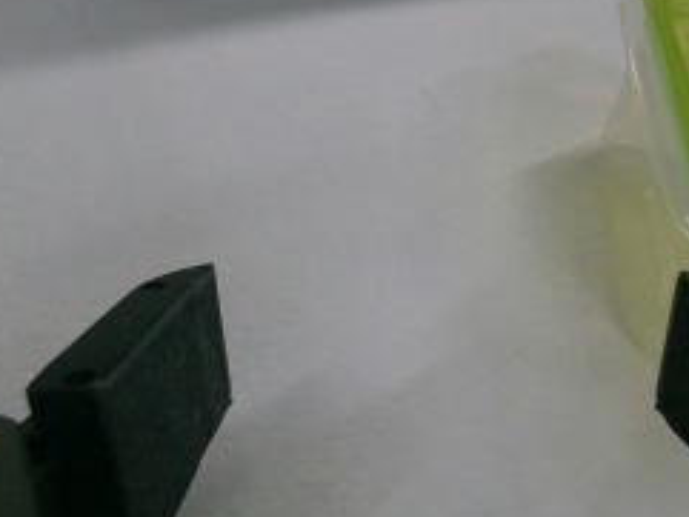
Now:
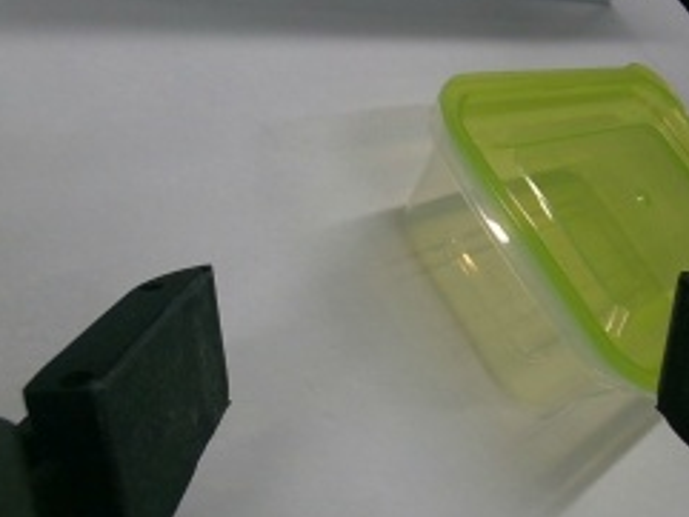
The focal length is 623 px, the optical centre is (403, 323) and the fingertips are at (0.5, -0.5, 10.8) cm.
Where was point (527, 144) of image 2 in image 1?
out of view
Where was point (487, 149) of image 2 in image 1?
out of view
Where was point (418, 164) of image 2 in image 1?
[613, 89]
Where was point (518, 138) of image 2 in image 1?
out of view
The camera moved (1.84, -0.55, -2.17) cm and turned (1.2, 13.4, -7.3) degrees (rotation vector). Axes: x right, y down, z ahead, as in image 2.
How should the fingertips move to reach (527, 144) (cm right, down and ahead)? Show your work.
In image 1: out of view, so can't triangulate
Depth ≈ 19.7 cm
Right of the camera = (x − centre x) × depth / focal length = (527 − 403) × 19.7 / 623 = 3.9 cm
Down from the camera = (y − centre y) × depth / focal length = (144 − 323) × 19.7 / 623 = -5.7 cm
Offset = (right, down, depth) − fingertips = (3.9, -5.7, 19.7) − (0.5, -0.5, 10.8) = (3.4, -5.2, 8.9) cm
Would closing now pinch that exact spot? no
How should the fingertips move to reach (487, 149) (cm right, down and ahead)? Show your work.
In image 1: out of view, so can't triangulate
Depth ≈ 18.2 cm
Right of the camera = (x − centre x) × depth / focal length = (487 − 403) × 18.2 / 623 = 2.5 cm
Down from the camera = (y − centre y) × depth / focal length = (149 − 323) × 18.2 / 623 = -5.1 cm
Offset = (right, down, depth) − fingertips = (2.5, -5.1, 18.2) − (0.5, -0.5, 10.8) = (2.0, -4.6, 7.4) cm
Would closing now pinch that exact spot? no
